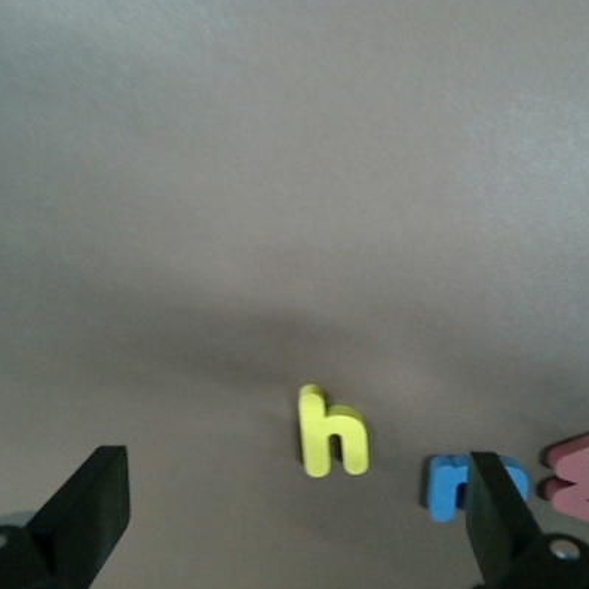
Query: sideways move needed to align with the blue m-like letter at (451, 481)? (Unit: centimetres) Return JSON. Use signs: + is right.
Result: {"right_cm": 5.4}
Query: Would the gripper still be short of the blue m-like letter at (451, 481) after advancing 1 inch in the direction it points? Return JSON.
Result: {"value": true}
